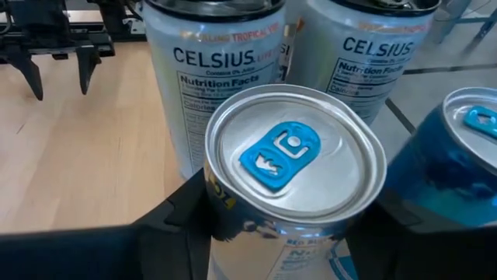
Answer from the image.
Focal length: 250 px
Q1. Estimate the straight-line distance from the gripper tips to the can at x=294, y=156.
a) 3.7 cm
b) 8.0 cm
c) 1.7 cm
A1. a) 3.7 cm

